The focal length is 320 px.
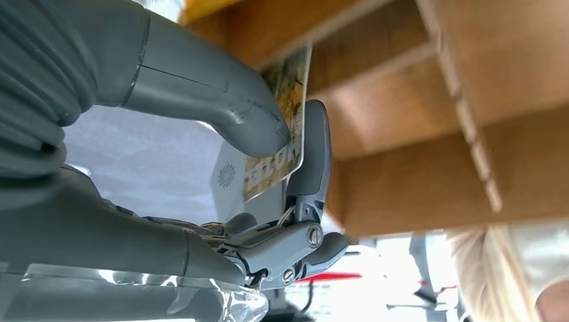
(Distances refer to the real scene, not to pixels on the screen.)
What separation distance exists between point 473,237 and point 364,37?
2.436 ft

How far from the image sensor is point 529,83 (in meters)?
0.179

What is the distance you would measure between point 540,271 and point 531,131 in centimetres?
56.8

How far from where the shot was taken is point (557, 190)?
0.170m

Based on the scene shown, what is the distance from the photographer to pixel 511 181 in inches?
7.24

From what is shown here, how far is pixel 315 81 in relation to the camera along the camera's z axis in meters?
0.162

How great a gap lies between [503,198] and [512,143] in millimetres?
35

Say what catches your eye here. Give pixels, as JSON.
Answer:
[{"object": "printed card", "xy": [294, 98]}]

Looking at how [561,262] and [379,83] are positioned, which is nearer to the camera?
[379,83]

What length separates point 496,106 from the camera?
193 mm

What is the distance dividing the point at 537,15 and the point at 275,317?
43.51 inches

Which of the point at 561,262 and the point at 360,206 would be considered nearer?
the point at 360,206

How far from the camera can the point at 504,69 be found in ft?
0.574

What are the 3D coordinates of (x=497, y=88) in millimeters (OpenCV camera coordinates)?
(125, -42, 184)

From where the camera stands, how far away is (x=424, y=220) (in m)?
0.203

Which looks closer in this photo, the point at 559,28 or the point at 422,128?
the point at 559,28

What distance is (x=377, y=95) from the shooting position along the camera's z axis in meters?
0.208

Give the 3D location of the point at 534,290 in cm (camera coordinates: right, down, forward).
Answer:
(47.1, 24.6, 58.8)
